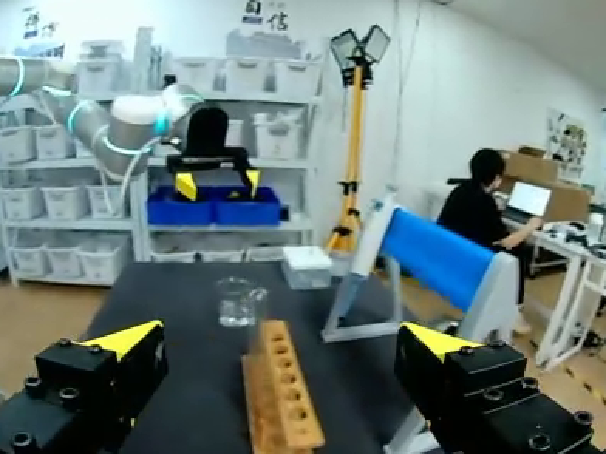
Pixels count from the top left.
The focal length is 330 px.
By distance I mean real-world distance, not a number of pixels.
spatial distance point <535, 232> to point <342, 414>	170.9 cm
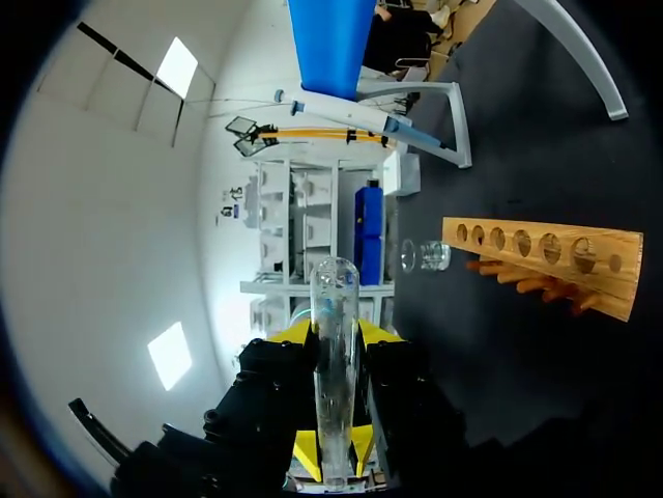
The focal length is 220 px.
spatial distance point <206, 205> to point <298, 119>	150.2 cm
